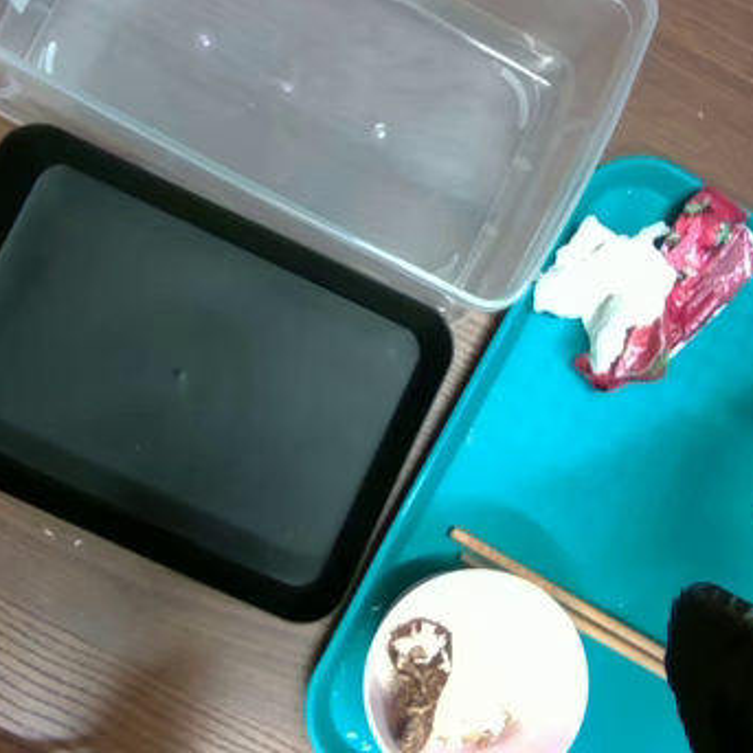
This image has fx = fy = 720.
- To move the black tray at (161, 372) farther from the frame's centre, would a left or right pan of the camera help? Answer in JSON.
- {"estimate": "right"}
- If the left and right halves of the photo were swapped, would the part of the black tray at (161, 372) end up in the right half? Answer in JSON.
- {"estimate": "yes"}
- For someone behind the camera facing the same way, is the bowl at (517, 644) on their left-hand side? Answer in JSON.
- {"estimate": "no"}
